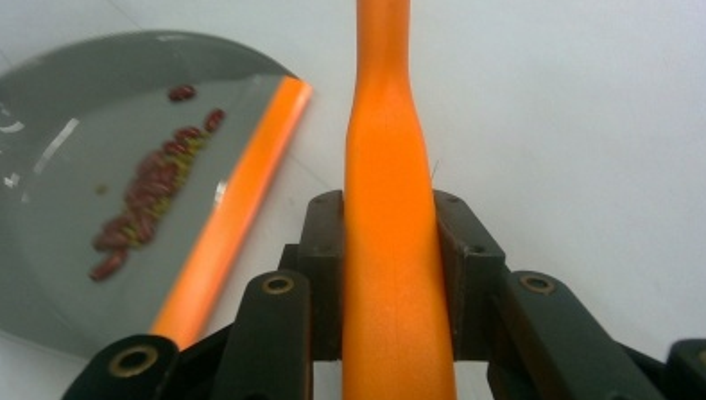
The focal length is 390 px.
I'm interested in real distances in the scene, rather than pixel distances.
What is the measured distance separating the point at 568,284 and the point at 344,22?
220mm

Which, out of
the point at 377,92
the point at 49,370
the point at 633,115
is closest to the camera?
the point at 377,92

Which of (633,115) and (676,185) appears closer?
(676,185)

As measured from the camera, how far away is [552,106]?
21.9 cm

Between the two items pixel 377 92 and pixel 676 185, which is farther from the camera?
pixel 676 185

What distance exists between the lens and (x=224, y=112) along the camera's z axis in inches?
9.45

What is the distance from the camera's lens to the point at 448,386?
0.236 feet

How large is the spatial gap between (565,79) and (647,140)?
0.056m

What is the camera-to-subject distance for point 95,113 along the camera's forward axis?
24.9cm

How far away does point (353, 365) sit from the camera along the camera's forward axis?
0.245ft

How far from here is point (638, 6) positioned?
26.0 cm

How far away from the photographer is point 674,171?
190 mm

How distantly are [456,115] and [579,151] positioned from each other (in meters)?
0.066

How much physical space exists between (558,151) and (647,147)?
4.4 cm

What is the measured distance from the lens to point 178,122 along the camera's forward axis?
0.239 m

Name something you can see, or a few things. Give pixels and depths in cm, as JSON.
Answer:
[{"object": "dustpan", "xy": [51, 165], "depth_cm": 22.8}, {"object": "orange handle", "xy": [391, 165], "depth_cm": 10.1}]

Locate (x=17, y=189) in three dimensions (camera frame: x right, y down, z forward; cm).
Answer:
(-19.2, -0.6, 21.9)

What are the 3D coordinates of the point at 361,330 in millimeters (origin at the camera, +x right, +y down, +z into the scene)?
(2, 26, 77)
